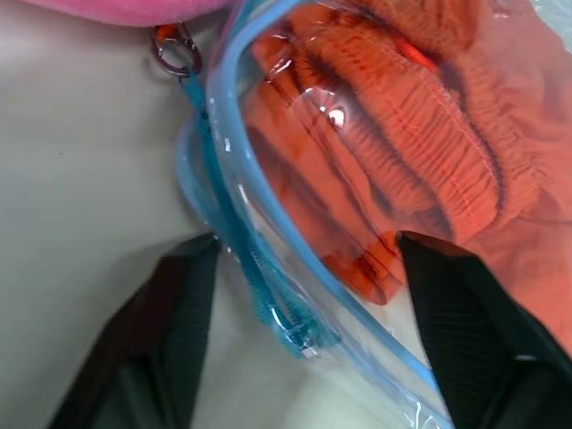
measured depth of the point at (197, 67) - 0.11 meters
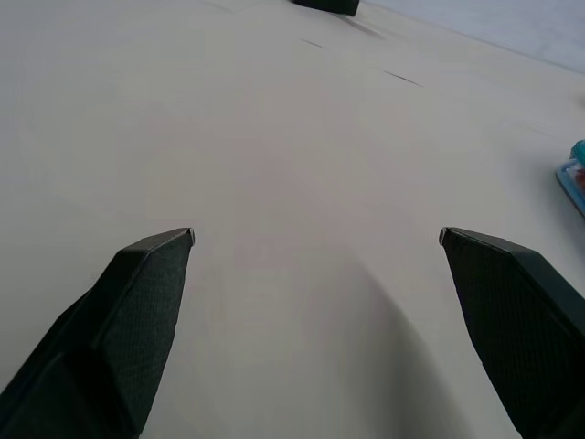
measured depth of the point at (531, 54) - 0.48 meters
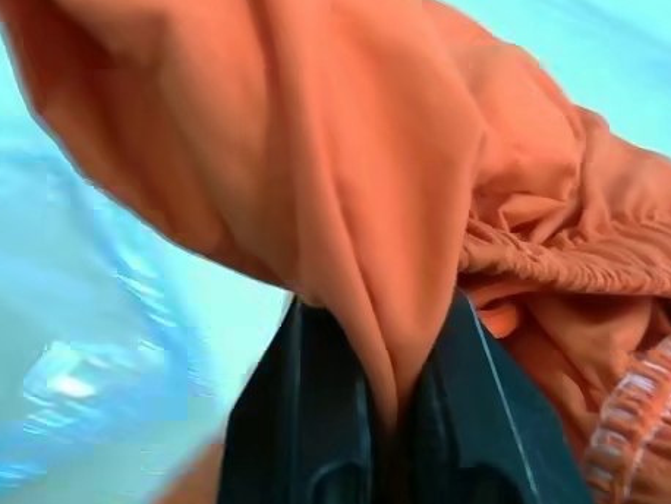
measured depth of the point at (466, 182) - 0.07 meters
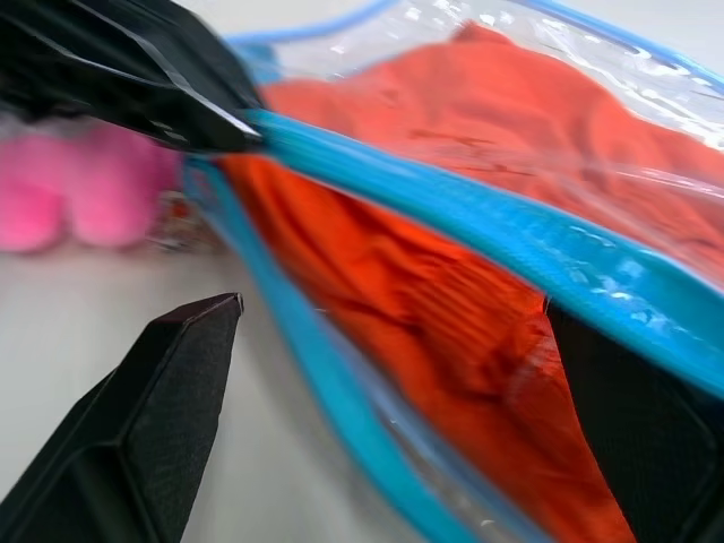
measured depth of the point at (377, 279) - 0.13 meters
